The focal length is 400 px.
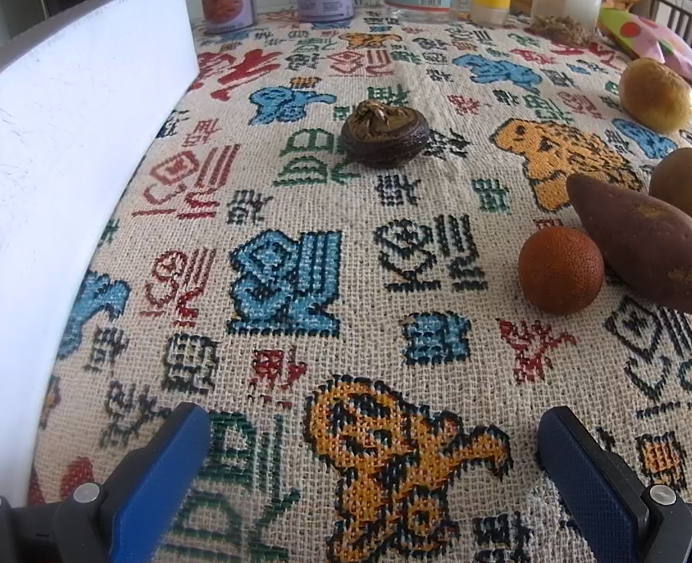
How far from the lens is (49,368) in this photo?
4.86 inches

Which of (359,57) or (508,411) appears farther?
(359,57)

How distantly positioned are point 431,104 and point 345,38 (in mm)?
170

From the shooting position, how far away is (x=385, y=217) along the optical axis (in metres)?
0.165

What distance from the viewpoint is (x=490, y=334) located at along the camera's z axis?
12.5cm

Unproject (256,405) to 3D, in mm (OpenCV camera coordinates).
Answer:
(-28, 38, 117)

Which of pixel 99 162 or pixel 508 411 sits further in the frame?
pixel 99 162

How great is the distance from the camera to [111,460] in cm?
10.5

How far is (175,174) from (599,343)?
21.7cm

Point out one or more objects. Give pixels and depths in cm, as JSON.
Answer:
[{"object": "round brownish-green fruit", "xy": [689, 188], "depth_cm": 13.3}, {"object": "woven cloth", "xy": [311, 270], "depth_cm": 15.0}, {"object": "reddish-brown sweet potato", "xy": [651, 243], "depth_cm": 11.5}, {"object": "small orange citrus fruit", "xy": [560, 270], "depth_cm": 11.7}]

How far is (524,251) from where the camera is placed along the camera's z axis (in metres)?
0.129

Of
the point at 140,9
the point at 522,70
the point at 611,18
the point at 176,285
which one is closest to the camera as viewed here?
the point at 176,285

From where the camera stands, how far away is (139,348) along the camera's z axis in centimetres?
13.1

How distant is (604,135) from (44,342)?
13.07 inches

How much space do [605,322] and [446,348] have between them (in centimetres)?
6.5

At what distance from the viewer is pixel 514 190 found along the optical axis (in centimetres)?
17.3

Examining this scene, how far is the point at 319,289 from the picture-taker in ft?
0.473

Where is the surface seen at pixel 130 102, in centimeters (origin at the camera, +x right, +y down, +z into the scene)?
(-12.7, -10.5, 18.9)
